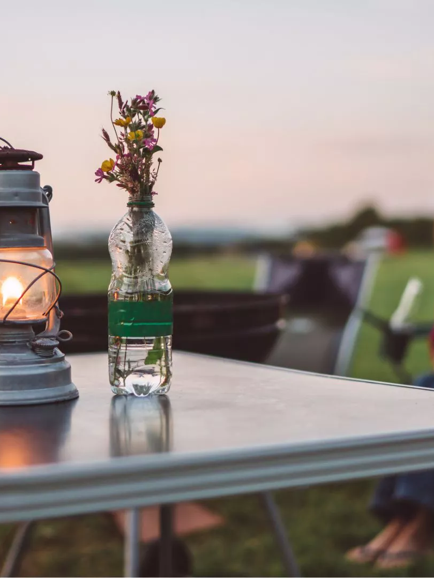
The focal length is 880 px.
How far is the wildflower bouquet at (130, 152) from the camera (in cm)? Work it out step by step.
Edges: (151, 90), (136, 201)
Actual size ~ 16.1 cm
Size in pixels = sqrt((151 - 136)**2 + (201 - 90)**2) = 112 px
Depth = focal length * actual size / size in pixels = 880 * 16.1 / 112 = 126.5 cm
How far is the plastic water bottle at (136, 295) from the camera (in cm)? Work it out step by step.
Edges: (140, 199), (140, 395)
Actual size ~ 28.5 cm
Size in pixels = 395 - 199 = 196 px
Depth = focal length * actual size / size in pixels = 880 * 28.5 / 196 = 128.0 cm
